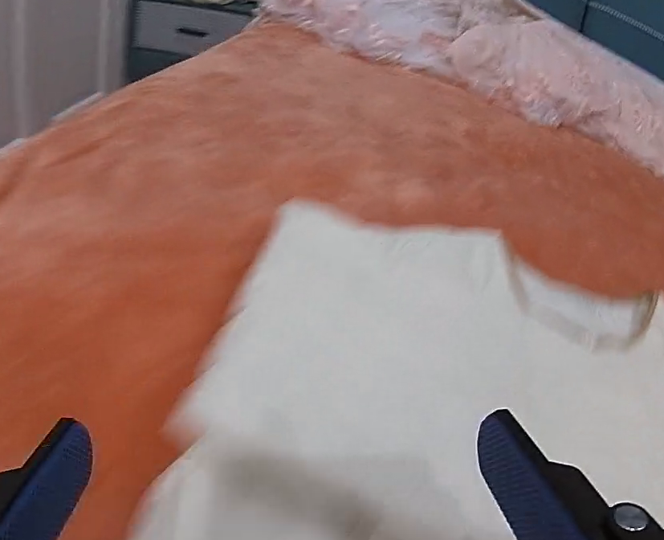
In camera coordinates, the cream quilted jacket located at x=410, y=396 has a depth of 10in.
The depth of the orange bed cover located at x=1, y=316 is 9in.
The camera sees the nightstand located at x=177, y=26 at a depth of 54in.
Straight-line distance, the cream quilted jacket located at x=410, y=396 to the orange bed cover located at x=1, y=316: 9in.
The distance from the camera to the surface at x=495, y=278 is 14in.
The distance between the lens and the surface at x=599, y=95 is 39in.
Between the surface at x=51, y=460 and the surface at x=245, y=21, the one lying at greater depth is the surface at x=245, y=21.
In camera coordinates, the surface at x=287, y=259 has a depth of 12in.
